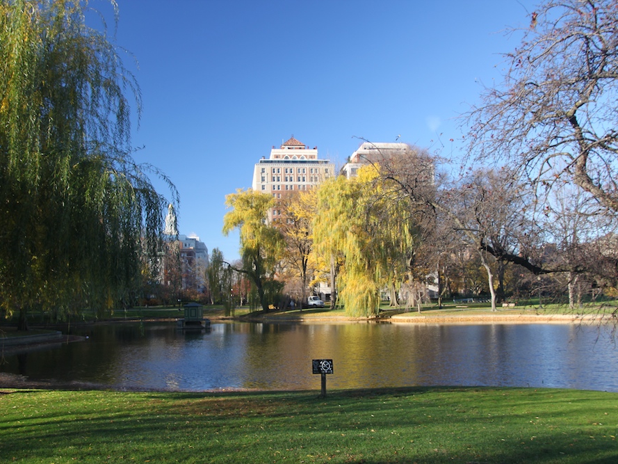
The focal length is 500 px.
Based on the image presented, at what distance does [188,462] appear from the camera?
5.27 metres

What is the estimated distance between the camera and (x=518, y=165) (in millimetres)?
6718

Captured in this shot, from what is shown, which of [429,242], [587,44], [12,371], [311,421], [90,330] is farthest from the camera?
[90,330]

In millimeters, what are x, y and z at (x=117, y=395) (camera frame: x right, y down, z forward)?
(-4181, 3564, 11043)

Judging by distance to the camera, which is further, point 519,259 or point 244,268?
point 244,268

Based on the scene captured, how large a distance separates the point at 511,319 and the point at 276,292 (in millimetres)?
21425

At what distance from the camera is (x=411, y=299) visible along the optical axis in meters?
38.8

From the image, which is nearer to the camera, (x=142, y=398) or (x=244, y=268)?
(x=142, y=398)

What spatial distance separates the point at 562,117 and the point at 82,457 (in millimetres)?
7306

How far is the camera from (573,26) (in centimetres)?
640

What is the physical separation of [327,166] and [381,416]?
3971cm

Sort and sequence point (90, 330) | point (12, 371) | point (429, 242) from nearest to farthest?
point (429, 242) < point (12, 371) < point (90, 330)

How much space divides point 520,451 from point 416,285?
3377cm

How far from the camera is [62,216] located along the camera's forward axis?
7.68 m

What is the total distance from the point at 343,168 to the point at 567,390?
3270 cm

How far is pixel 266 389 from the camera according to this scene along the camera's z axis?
14.7 m

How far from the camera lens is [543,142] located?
6698mm

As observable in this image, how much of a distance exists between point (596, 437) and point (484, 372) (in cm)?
963

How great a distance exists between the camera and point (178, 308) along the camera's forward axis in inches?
2535

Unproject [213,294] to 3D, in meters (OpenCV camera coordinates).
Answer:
(-8.43, 5.55, 44.66)

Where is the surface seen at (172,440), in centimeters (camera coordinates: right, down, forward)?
(-168, 256, 620)

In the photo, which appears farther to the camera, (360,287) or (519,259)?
(360,287)

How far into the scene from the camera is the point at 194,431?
6.76 meters
